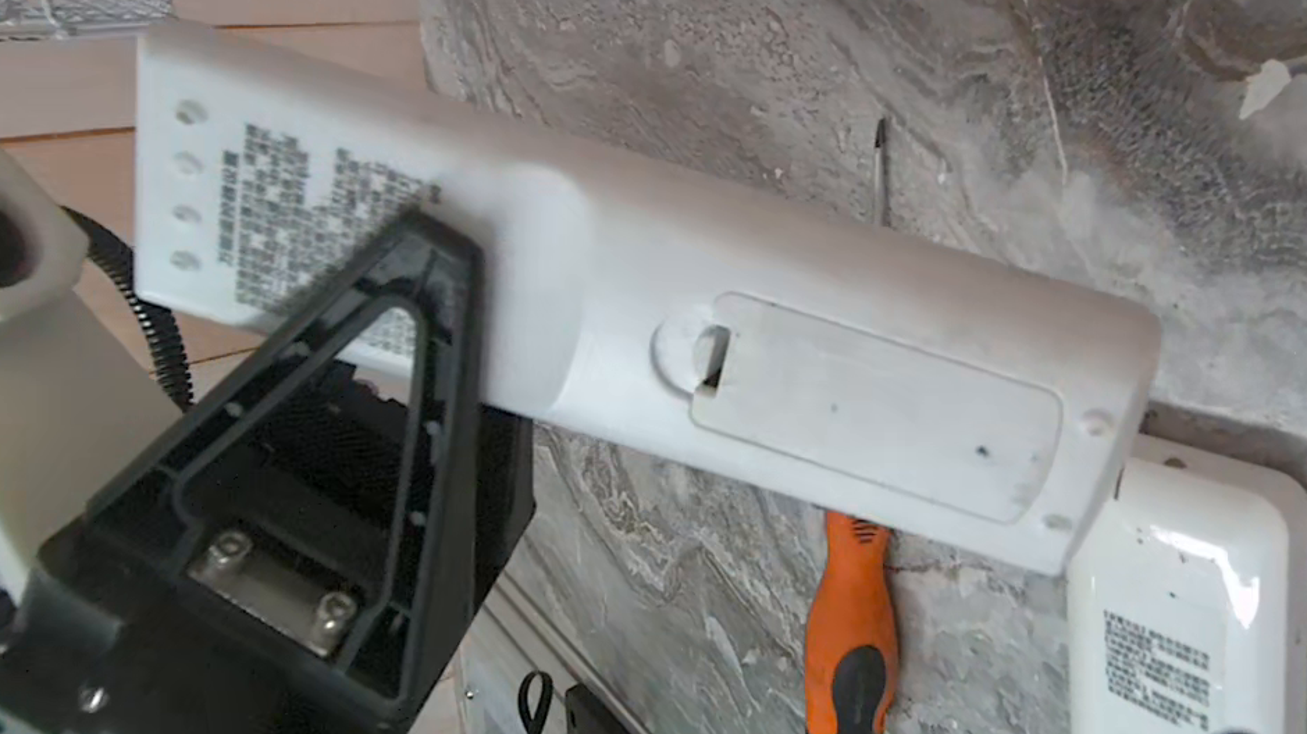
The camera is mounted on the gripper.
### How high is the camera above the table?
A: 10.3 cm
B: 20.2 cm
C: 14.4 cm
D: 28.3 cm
B

